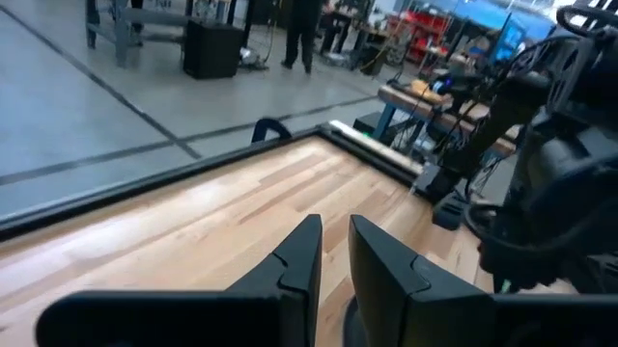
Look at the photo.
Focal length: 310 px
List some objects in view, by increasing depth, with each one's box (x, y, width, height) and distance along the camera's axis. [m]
- wooden workbench: [0, 138, 492, 209], 0.477 m
- wooden workbench: [378, 85, 141, 70], 1.486 m
- black box: [352, 112, 52, 34], 2.354 m
- black box: [183, 20, 60, 59], 3.573 m
- red shelving unit: [388, 12, 62, 52], 4.675 m

